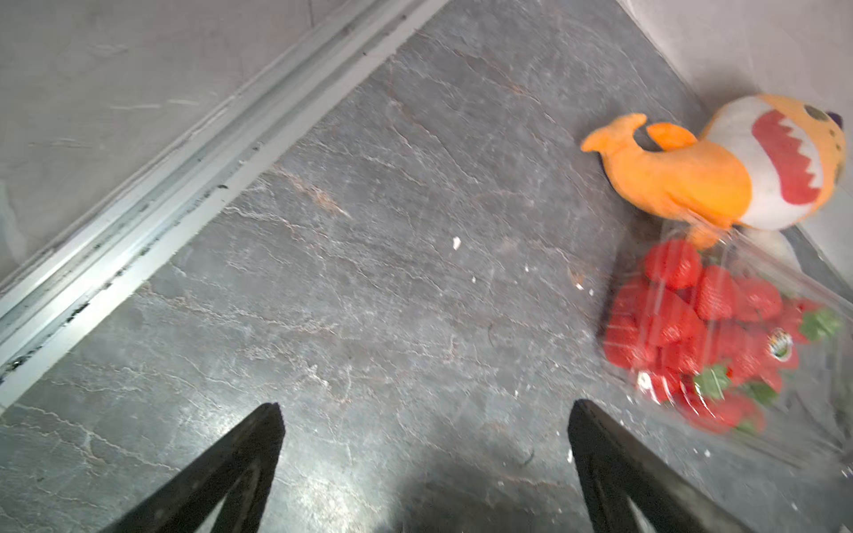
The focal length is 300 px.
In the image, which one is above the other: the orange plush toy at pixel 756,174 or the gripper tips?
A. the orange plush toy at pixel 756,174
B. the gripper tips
A.

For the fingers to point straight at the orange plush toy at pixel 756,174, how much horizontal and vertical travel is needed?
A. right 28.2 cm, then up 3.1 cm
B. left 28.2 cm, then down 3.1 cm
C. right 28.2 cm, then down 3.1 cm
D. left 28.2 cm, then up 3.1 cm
A.

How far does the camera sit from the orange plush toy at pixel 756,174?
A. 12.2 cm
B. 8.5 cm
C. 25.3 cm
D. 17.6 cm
C.

